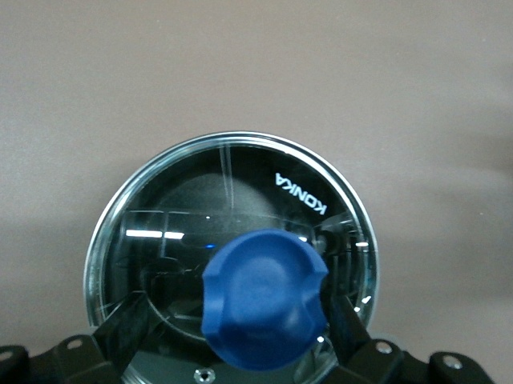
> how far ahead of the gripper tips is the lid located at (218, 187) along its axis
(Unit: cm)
Around 4.1 centimetres to go.
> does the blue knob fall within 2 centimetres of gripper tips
no
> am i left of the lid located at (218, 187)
no
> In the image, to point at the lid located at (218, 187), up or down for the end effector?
Up, as the camera sees it.
